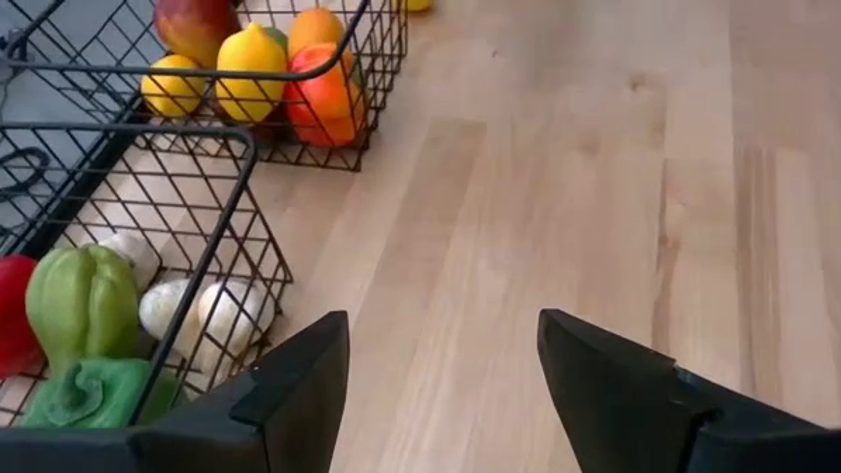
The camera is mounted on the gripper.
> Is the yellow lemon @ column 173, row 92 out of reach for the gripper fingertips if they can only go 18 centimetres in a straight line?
yes
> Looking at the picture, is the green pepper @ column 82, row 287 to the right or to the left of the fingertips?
left
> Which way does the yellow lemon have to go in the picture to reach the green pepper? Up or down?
down
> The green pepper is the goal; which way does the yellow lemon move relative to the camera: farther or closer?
closer
